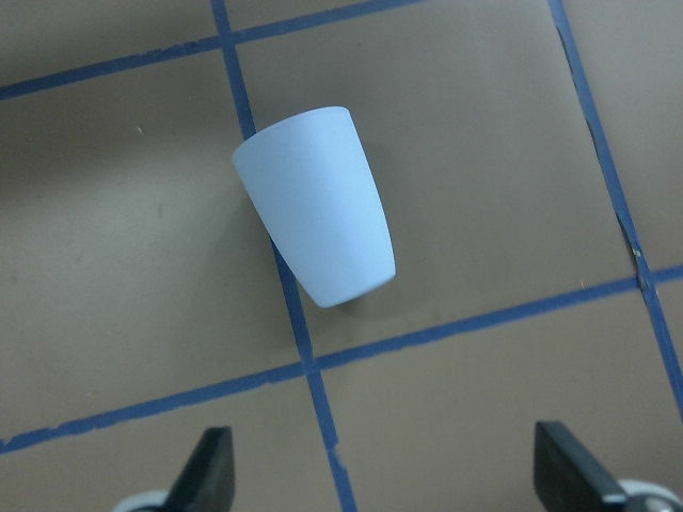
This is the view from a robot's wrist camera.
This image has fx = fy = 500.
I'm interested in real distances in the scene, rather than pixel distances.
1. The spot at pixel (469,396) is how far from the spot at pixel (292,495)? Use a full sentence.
The distance from the spot at pixel (292,495) to the spot at pixel (469,396) is 134 millimeters.
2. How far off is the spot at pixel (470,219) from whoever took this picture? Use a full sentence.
The range from the camera to the spot at pixel (470,219) is 345 millimeters.
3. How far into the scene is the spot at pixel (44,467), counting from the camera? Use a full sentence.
The range from the camera to the spot at pixel (44,467) is 326 millimeters.
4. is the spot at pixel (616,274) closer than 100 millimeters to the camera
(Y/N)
N
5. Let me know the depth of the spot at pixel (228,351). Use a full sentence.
As far as I can tell, the spot at pixel (228,351) is 334 millimeters from the camera.
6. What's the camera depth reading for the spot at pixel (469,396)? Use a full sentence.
From where the picture was taken, the spot at pixel (469,396) is about 334 millimeters away.
